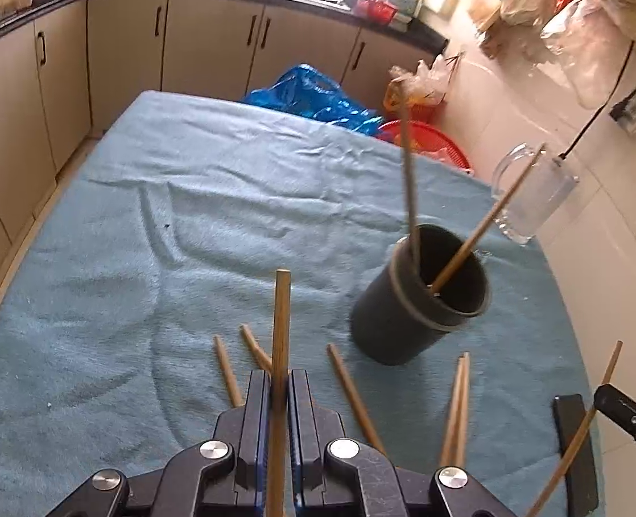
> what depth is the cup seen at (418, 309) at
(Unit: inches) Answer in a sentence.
Measured from the camera, the cup seen at (418, 309) is 9.2 inches away.
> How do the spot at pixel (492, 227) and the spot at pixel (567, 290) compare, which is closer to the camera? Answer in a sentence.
Between the spot at pixel (492, 227) and the spot at pixel (567, 290), the one closer to the camera is the spot at pixel (492, 227).
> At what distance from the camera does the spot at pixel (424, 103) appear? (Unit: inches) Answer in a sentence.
From the viewpoint of this photo, the spot at pixel (424, 103) is 44.4 inches away.
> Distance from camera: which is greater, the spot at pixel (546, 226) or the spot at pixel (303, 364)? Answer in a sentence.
Seen from the camera, of the spot at pixel (546, 226) and the spot at pixel (303, 364) the further one is the spot at pixel (546, 226).
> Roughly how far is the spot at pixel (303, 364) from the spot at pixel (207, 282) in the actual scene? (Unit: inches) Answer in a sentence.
The Euclidean distance from the spot at pixel (303, 364) to the spot at pixel (207, 282) measures 4.1 inches.
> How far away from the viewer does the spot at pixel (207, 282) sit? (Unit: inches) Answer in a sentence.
From the viewpoint of this photo, the spot at pixel (207, 282) is 11.2 inches away.
